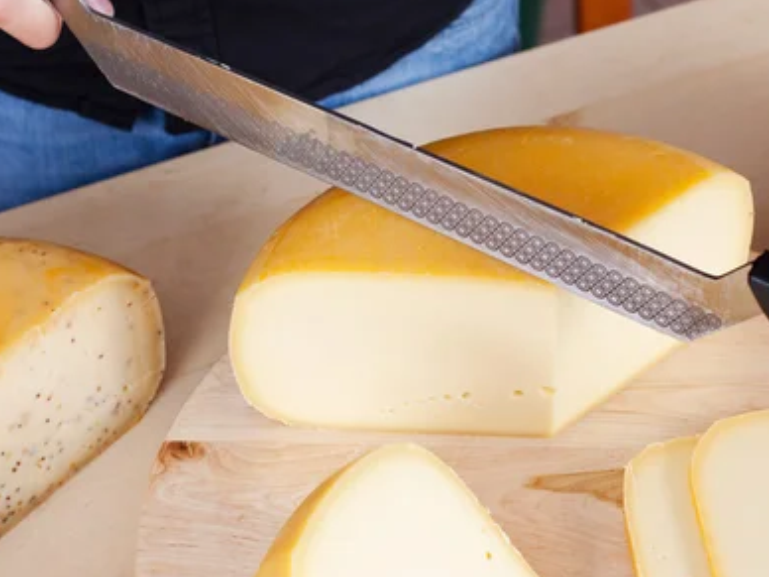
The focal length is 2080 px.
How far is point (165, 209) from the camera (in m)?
1.14
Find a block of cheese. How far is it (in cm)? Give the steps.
Location: (468, 306)
Edge pixels: (234, 369), (750, 203)
Apparent size = √((750 - 234)² + (369 - 203)²) = 542 px
Physical size ≈ 25.9 cm
Depth = focal length × physical size / apparent size = 2080 × 25.9 / 542 = 99.4 cm
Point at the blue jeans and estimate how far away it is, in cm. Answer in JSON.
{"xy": [90, 153], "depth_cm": 116.1}
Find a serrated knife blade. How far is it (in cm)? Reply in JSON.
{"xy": [401, 173], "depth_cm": 95.6}
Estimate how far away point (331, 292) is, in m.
0.98
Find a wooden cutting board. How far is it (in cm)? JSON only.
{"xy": [548, 528], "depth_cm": 95.3}
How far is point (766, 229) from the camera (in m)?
1.11
